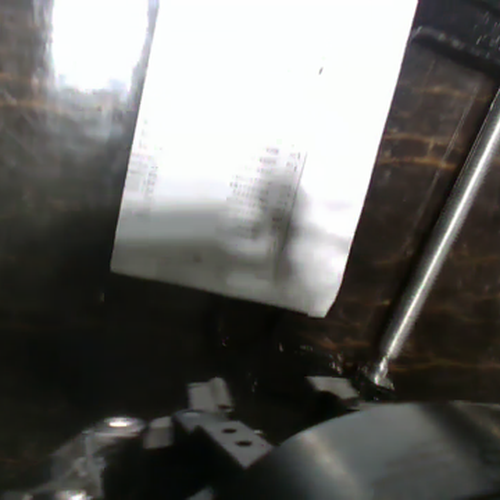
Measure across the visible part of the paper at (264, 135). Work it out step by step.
Real size ≈ 15.0 cm
Endpoints: (140, 108), (374, 160)
Apparent size = √((374 - 140)² + (160 - 108)²) = 240 px
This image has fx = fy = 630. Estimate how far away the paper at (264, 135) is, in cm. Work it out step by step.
Distance from the camera = focal length · real size / apparent size = 630 · 15.0 / 240 = 39.4 cm
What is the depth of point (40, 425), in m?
0.437
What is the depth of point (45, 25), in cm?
38.1
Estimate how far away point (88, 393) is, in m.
0.435
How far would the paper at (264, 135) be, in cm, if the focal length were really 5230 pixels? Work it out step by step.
Distance from the camera = focal length · real size / apparent size = 5230 · 15.0 / 240 = 326.9 cm
